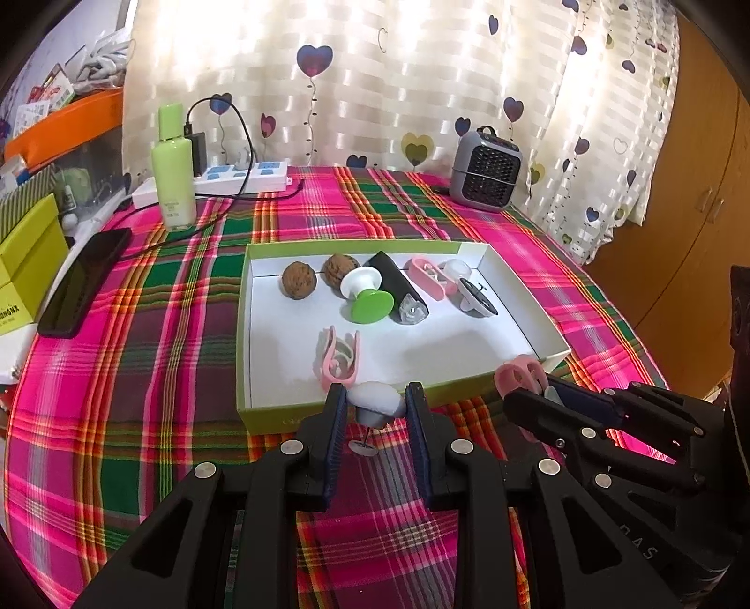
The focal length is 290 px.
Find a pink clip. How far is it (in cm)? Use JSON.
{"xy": [340, 360], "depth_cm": 18.3}
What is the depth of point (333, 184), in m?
0.418
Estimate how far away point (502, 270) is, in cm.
26.9
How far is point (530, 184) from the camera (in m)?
0.575
